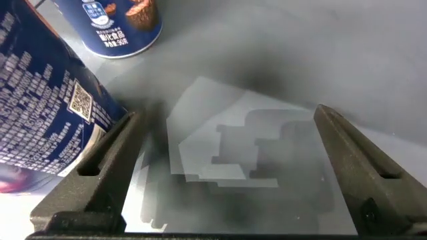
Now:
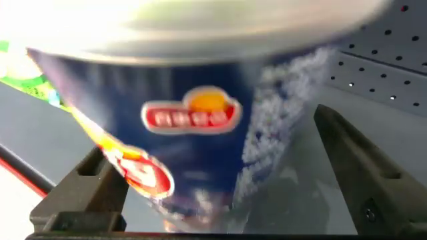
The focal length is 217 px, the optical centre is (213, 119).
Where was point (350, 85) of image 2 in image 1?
out of view
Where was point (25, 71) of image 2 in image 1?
out of view
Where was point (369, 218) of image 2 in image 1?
on the gripper
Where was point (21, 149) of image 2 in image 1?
out of view
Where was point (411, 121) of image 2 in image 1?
out of view
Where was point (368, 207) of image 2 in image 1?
on the gripper
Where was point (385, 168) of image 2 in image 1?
on the gripper
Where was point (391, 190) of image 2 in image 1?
on the gripper
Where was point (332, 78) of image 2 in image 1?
out of view
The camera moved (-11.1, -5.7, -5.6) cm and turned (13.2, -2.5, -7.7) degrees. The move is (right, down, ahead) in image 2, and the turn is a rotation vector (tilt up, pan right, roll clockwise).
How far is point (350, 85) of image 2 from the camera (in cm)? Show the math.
Match in image 1: out of view, so can't triangulate
Depth ≈ 28.8 cm
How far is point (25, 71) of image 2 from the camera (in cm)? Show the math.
Match in image 1: out of view, so can't triangulate
Depth ≈ 26.2 cm
